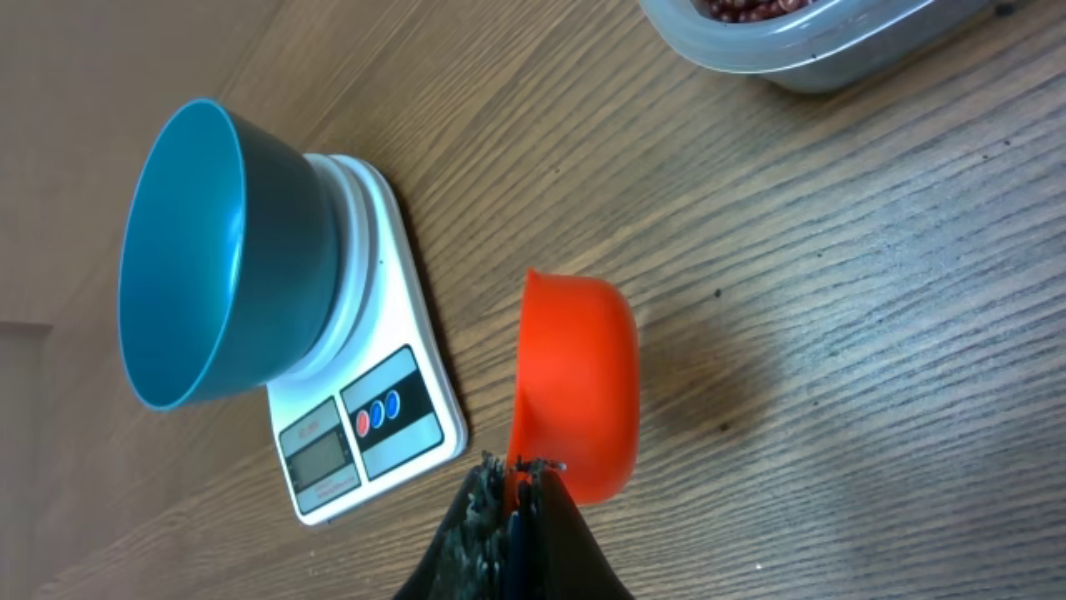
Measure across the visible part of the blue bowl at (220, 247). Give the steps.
Real size ≈ 13.5 cm
Edge pixels: (202, 399), (256, 128)
Size in the image = √((256 - 202)² + (399 - 128)²) = 276 px
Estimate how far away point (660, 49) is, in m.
0.240
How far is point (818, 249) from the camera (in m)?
0.192
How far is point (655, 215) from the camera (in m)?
0.232
